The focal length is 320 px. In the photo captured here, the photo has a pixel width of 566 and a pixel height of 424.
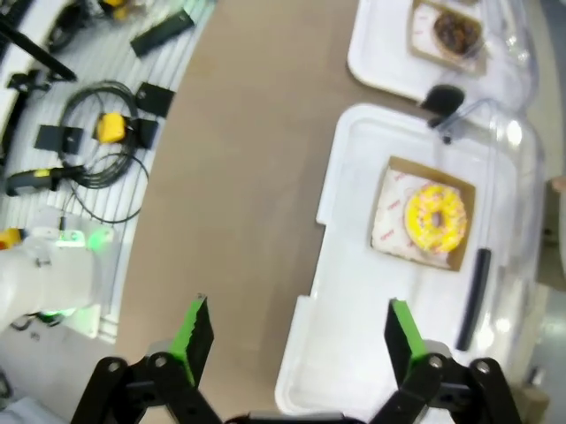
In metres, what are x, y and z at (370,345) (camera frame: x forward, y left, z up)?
(0.418, -0.121, -0.177)

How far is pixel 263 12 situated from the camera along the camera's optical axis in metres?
0.466

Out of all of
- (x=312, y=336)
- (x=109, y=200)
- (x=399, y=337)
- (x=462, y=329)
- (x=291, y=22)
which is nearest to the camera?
(x=399, y=337)

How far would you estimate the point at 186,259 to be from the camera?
1.435 ft

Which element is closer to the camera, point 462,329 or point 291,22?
point 462,329

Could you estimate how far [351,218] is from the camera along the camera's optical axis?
1.410 feet

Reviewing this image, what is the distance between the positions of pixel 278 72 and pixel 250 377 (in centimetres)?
45.7

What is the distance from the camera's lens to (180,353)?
0.097 metres

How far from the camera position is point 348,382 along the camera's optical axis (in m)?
0.415

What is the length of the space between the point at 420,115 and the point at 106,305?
2.241 ft

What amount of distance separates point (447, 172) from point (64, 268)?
0.656 metres

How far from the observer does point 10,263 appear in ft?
1.151

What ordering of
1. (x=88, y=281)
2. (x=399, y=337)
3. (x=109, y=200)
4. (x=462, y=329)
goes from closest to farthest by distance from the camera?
(x=399, y=337), (x=462, y=329), (x=88, y=281), (x=109, y=200)

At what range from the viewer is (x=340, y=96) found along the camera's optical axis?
0.451m

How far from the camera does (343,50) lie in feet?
1.499

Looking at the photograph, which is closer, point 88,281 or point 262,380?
point 262,380

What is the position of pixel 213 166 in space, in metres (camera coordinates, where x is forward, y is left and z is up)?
(0.446, 0.101, 0.077)

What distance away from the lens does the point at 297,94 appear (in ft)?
1.484

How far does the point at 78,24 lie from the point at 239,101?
57.1cm

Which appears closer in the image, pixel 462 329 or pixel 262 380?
pixel 462 329

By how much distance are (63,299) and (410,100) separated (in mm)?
682

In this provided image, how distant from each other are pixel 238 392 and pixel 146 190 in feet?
1.081

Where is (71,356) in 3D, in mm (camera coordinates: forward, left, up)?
(1308, 1114, -713)
